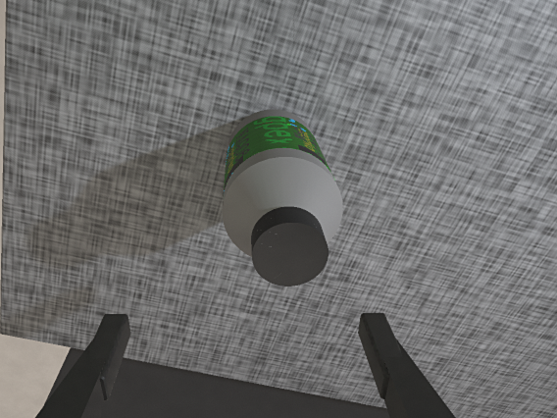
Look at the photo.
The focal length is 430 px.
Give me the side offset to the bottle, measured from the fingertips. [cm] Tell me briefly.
1.5 cm right or so.

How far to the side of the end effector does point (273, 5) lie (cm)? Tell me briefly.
From here, 1.5 cm right.

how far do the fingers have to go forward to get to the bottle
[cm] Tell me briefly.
3.2 cm ahead.

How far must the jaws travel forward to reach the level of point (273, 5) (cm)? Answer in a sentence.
It's 12.4 cm.

